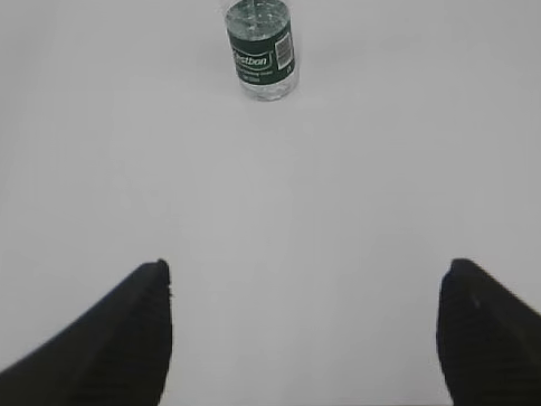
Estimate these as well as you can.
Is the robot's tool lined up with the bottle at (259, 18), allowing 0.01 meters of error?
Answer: no
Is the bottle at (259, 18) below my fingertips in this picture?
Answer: No.
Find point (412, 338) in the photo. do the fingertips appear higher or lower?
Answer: In the photo, the fingertips appear higher than point (412, 338).
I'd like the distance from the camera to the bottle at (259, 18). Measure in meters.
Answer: It's about 0.455 meters away.
